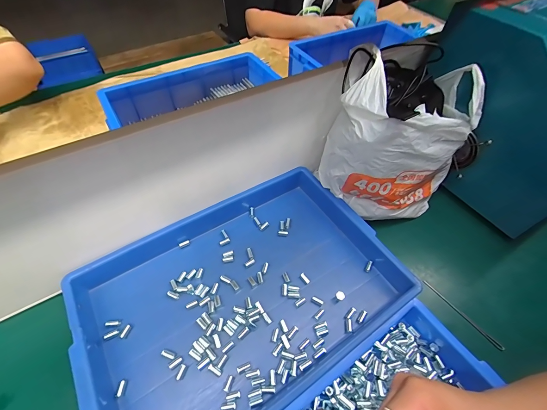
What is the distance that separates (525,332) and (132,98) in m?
0.77

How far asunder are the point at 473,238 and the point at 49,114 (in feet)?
3.08

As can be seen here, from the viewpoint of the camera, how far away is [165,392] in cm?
34.2

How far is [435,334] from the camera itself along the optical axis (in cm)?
37.0

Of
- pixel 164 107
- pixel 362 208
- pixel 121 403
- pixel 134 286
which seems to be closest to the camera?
pixel 121 403

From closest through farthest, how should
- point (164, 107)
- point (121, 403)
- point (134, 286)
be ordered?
1. point (121, 403)
2. point (134, 286)
3. point (164, 107)

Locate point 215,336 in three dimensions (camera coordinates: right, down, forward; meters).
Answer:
(-0.078, 0.177, 0.368)

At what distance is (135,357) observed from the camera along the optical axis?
0.36 meters

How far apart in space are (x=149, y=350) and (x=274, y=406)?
17.8 cm

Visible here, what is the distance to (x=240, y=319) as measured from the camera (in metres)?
0.38

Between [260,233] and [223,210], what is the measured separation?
84 mm

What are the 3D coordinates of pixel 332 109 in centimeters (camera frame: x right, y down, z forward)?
(9.3, -14.9, 42.7)

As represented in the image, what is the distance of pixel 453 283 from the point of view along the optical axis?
438 millimetres

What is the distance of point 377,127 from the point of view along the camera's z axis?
356mm

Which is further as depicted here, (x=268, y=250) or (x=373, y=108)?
(x=268, y=250)

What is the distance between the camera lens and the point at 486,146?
0.44 metres

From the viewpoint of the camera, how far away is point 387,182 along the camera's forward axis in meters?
0.41

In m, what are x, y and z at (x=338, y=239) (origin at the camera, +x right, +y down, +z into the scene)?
(0.115, 0.060, 0.482)

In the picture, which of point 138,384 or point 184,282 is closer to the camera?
point 138,384

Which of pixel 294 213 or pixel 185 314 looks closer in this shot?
pixel 185 314

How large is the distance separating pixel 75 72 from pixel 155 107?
5.520 ft

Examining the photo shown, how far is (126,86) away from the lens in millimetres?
527

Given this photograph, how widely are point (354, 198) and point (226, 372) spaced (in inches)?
12.80
